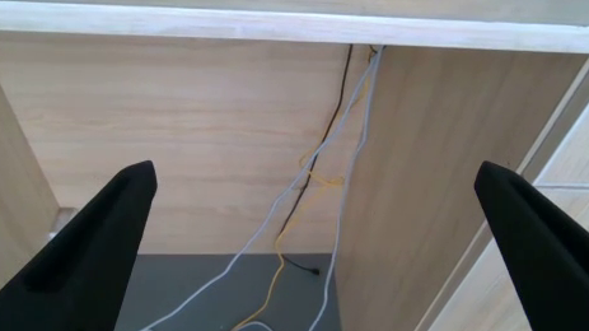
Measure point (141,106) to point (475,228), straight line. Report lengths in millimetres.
approx. 659 mm
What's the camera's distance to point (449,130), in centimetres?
approx. 52.3 cm
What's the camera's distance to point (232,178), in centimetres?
approx. 99.1 cm
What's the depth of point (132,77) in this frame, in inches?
approx. 31.4 in
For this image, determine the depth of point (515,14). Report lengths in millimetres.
approx. 293 mm
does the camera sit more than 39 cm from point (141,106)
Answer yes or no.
yes
